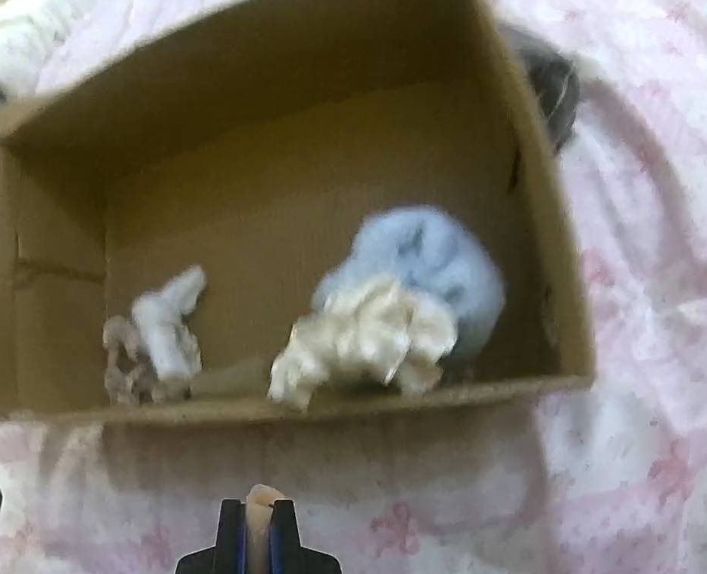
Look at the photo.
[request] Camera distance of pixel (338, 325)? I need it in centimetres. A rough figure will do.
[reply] 14 centimeters
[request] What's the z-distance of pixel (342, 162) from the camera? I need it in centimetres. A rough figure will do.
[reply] 27 centimeters
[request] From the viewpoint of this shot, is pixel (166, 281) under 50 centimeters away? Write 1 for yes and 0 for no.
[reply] 1
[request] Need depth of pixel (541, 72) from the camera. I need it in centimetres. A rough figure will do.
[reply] 26 centimeters
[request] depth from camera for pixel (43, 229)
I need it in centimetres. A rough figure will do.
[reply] 25 centimeters
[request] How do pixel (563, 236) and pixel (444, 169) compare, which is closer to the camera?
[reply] pixel (563, 236)
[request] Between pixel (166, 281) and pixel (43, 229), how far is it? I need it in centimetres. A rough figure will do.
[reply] 9 centimeters
